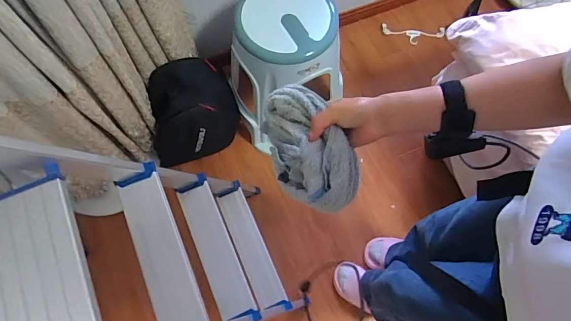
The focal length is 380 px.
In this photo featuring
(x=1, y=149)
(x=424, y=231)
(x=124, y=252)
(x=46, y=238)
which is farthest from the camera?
(x=124, y=252)

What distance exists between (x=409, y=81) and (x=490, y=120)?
1356mm

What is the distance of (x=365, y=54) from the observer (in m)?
1.688

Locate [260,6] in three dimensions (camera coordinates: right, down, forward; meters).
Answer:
(-0.070, -0.438, 1.082)

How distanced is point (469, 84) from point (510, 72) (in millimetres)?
45

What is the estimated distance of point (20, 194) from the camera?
545 millimetres

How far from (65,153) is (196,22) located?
88.4cm

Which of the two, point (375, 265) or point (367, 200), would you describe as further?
point (367, 200)

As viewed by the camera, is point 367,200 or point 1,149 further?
point 367,200

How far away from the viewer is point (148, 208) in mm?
761

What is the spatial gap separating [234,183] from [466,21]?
2.670 feet

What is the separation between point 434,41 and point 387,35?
215mm

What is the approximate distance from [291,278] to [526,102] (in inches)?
41.42

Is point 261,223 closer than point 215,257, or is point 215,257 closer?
point 215,257

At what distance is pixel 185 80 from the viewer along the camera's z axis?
3.947 ft

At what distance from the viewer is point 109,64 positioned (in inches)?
37.23

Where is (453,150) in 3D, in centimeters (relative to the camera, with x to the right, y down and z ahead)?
(22.3, -1.4, 50.6)

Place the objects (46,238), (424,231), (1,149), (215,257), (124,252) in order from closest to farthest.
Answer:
1. (1,149)
2. (46,238)
3. (424,231)
4. (215,257)
5. (124,252)

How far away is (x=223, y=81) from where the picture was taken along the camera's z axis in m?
1.282

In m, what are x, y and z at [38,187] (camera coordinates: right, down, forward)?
(-0.355, 0.038, 0.547)

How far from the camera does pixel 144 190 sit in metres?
0.763

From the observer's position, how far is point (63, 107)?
0.879m

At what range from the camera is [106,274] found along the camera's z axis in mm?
1338
